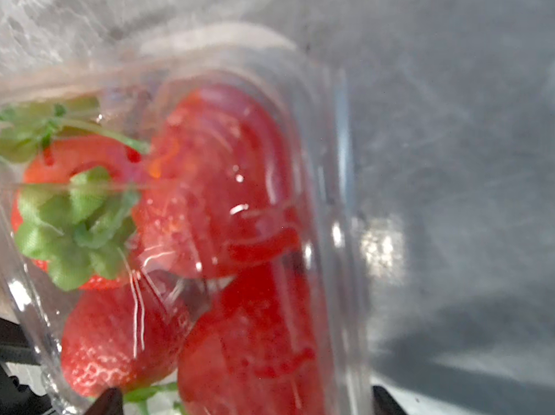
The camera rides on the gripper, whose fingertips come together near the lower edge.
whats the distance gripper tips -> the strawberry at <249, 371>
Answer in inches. My estimate: 0.8 in.
